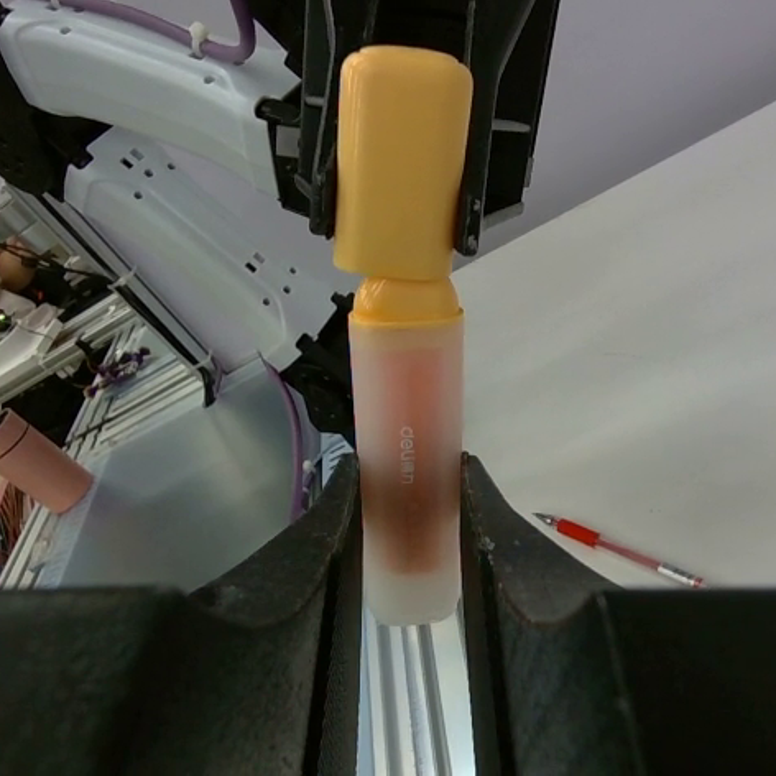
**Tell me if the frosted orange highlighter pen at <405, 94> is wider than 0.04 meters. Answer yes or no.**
No

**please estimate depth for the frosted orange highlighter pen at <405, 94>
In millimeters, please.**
113 millimeters from the camera.

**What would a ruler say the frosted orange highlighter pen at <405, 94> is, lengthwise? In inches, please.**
around 4.7 inches

